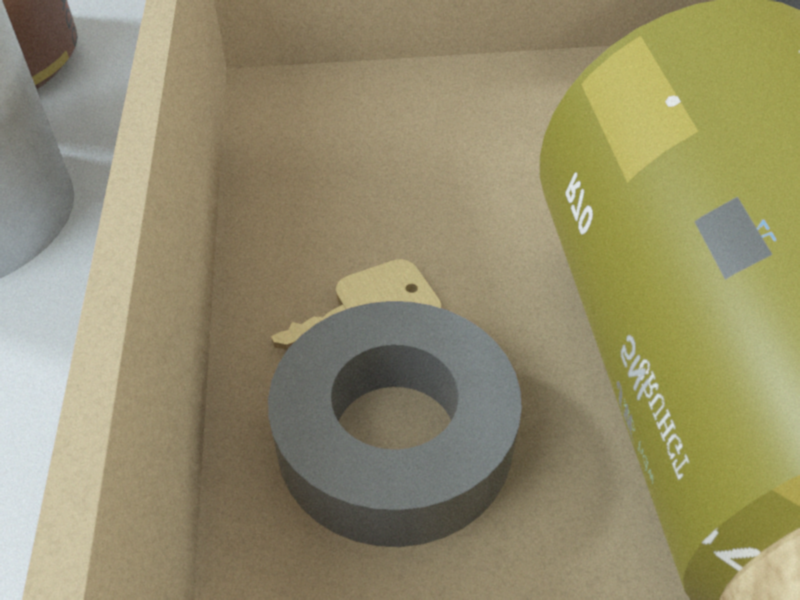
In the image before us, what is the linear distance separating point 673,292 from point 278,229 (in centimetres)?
14.7

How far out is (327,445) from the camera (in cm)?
19.1

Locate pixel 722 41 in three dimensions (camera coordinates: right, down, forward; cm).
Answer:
(7.5, -6.0, 18.7)

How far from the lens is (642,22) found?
341mm

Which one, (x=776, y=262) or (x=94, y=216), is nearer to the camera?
(x=776, y=262)

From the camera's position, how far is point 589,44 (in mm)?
346

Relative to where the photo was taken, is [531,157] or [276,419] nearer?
[276,419]

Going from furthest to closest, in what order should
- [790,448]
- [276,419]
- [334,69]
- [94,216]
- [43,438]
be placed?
1. [334,69]
2. [94,216]
3. [43,438]
4. [276,419]
5. [790,448]

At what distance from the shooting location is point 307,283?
253 millimetres

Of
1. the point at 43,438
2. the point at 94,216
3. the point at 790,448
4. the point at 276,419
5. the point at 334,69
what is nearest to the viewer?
the point at 790,448

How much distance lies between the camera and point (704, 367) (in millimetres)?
148

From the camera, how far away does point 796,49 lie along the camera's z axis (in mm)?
183

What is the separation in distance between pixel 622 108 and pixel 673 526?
97mm

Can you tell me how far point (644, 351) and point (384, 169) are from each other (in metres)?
0.149

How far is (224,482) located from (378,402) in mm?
46

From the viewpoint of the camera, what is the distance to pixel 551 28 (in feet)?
1.111

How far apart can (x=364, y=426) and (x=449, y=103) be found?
15.4 cm

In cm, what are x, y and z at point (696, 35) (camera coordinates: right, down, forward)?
(7.1, -6.3, 19.1)

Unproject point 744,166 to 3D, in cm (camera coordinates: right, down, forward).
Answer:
(7.0, -2.7, 16.2)

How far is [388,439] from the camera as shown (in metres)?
0.214

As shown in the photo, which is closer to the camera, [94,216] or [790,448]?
[790,448]

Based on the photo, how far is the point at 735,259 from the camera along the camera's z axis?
0.152m

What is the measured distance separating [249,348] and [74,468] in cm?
10.9
